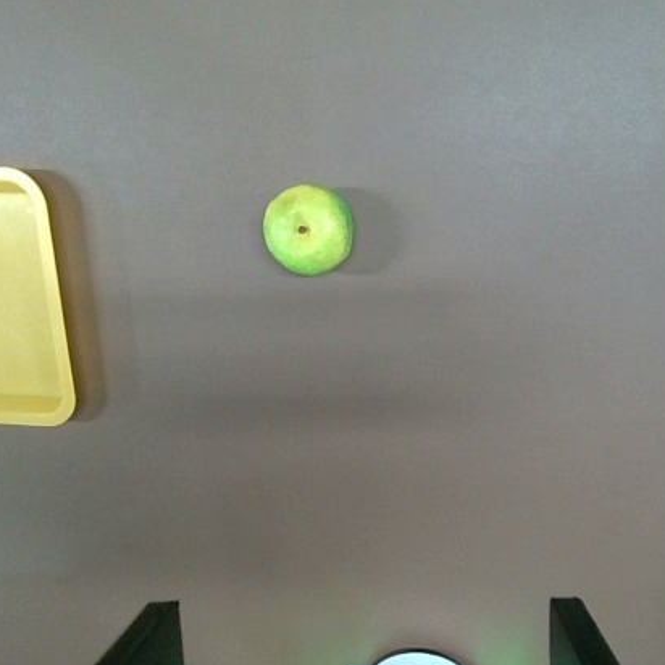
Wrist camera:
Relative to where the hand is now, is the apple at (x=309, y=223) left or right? Left.
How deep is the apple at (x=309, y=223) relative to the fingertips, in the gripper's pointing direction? Approximately 0.391 m.
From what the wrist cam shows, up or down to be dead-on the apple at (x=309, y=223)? Up.
